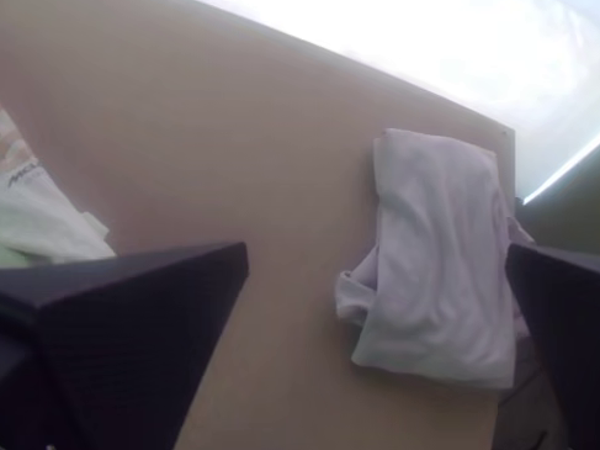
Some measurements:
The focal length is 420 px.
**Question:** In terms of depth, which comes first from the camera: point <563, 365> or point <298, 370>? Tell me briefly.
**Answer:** Between point <563, 365> and point <298, 370>, the one more in the foreground is point <563, 365>.

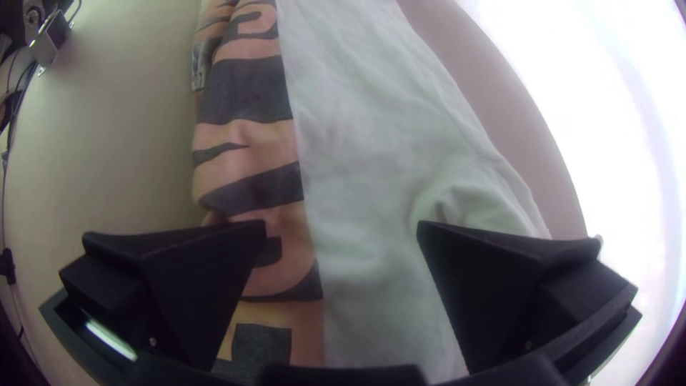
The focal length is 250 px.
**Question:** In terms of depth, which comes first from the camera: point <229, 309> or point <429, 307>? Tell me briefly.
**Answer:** Between point <229, 309> and point <429, 307>, the one more in the foreground is point <229, 309>.

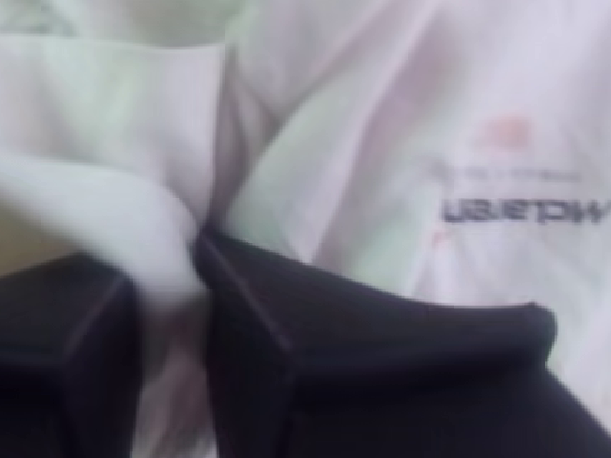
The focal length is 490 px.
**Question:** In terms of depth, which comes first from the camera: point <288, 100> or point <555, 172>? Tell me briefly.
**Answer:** Between point <288, 100> and point <555, 172>, the one more in the foreground is point <288, 100>.

